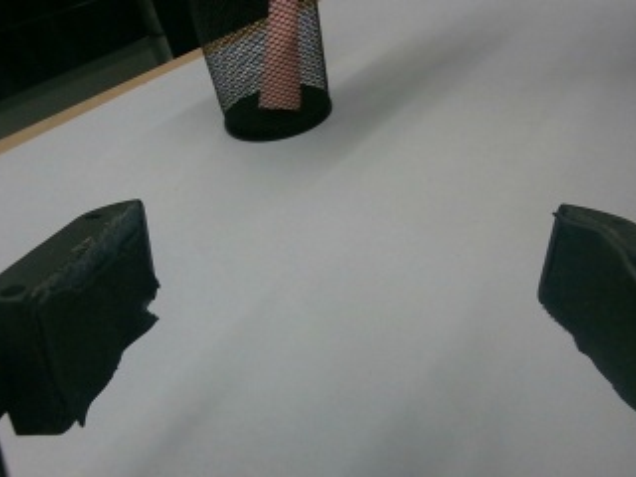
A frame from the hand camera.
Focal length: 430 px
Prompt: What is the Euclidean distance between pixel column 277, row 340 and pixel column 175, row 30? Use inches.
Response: Taking depth into account, pixel column 277, row 340 and pixel column 175, row 30 are 73.1 inches apart.

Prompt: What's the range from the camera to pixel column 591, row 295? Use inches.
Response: The estimated depth of pixel column 591, row 295 from the camera is 3.1 inches.

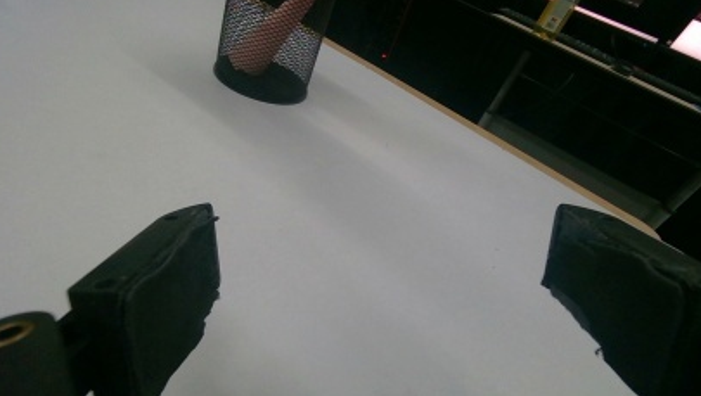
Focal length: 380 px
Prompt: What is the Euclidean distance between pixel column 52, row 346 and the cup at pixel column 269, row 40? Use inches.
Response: Taking depth into account, pixel column 52, row 346 and the cup at pixel column 269, row 40 are 10.6 inches apart.

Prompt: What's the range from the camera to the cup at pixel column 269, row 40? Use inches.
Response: The estimated depth of the cup at pixel column 269, row 40 from the camera is 11.1 inches.

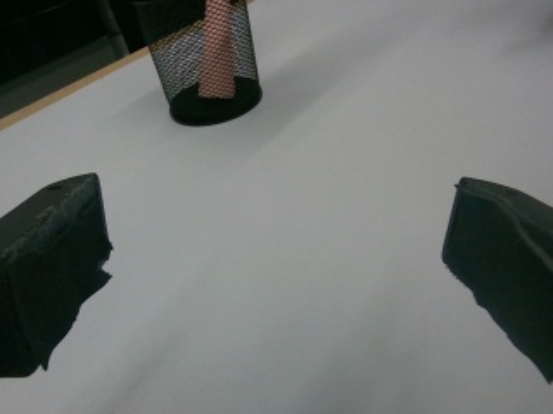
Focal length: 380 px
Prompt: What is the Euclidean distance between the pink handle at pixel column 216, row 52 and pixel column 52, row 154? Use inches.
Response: Taking depth into account, the pink handle at pixel column 216, row 52 and pixel column 52, row 154 are 6.6 inches apart.

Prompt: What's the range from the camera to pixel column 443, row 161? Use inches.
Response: The estimated depth of pixel column 443, row 161 from the camera is 9.0 inches.

